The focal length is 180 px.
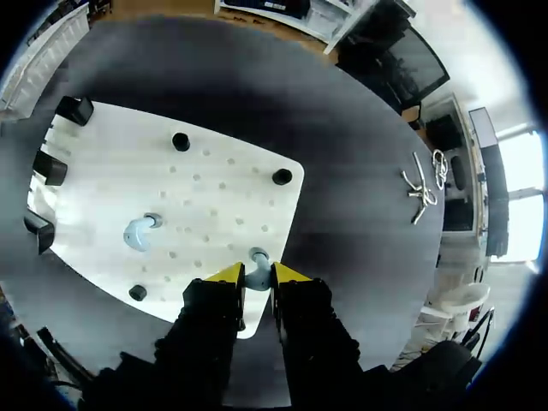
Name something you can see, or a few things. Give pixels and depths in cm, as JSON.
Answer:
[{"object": "pale-blue earbud", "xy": [258, 256], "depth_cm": 11.6}]

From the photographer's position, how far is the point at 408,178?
20.7 cm

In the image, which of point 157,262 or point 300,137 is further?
point 300,137

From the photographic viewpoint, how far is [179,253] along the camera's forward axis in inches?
4.59

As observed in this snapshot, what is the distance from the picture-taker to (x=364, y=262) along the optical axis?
16.7 centimetres

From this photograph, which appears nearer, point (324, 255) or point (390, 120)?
point (324, 255)

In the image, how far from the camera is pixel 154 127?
119mm

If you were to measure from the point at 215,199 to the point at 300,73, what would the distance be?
0.174 metres

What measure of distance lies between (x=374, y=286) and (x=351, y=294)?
0.131 feet

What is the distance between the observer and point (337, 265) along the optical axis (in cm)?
15.8

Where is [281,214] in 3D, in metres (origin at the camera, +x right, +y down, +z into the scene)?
(0.013, 0.011, 0.139)

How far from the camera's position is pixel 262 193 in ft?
0.450

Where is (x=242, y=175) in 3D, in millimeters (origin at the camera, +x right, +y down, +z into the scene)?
(-16, -18, 134)

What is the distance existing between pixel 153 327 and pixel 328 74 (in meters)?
0.338

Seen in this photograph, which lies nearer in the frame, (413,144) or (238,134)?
(238,134)

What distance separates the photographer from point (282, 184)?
14.0cm

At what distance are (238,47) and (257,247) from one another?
8.57 inches

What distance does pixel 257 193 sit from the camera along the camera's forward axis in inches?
5.36
